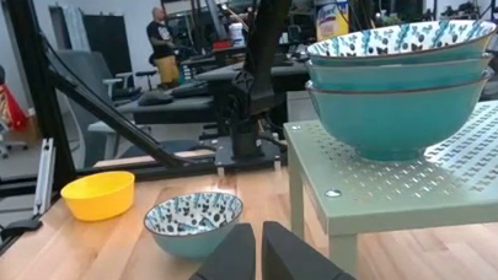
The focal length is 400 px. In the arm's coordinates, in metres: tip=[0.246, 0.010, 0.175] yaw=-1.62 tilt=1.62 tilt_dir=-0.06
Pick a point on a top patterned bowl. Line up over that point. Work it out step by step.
Top patterned bowl: at (413, 38)
Spot straight below the gripper: below the picture
Gap right in the picture ≈ 0.140 m
Gap up in the picture ≈ 0.216 m
Picture right, in the arm's axes = (cos(yaw), sin(yaw)) = (cos(-1.62), sin(-1.62)) = (-0.049, -0.999)
Picture up, in the arm's axes = (-sin(yaw), cos(yaw)) = (0.999, -0.049)
Move = gap right · picture right + gap up · picture up = 0.140 · (-0.049, -0.999) + 0.216 · (0.999, -0.049) = (0.209, -0.150) m
Goal = tip + move = (0.246, 0.010) + (0.209, -0.150) = (0.455, -0.140) m
Distance to move = √(0.209² + (-0.150)²) = 0.257 m
Lined up before moving (within 0.02 m)? 0.257 ≥ 0.02, so no
